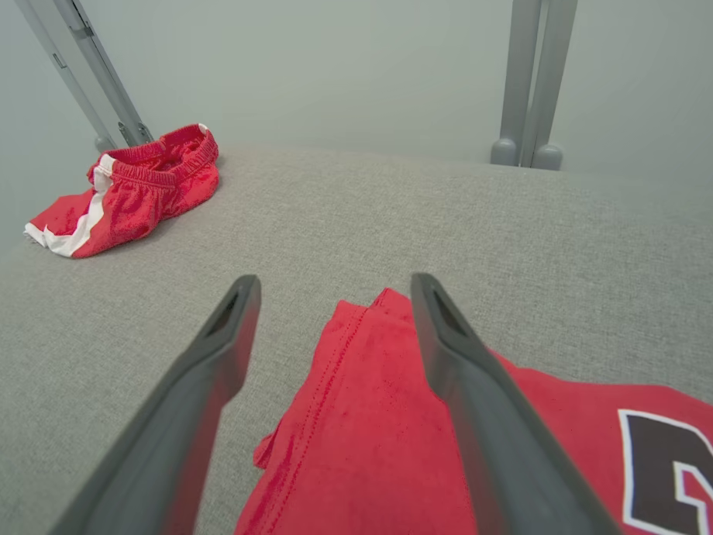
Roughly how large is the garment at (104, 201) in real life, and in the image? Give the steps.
True span ≈ 24.3 cm
Opposite edges: (25, 230), (214, 162)
Span in pixels = sqrt((214 - 25)^2 + (230 - 162)^2) = 201 px
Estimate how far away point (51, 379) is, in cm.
29.8
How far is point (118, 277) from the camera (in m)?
0.37
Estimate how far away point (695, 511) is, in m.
0.13
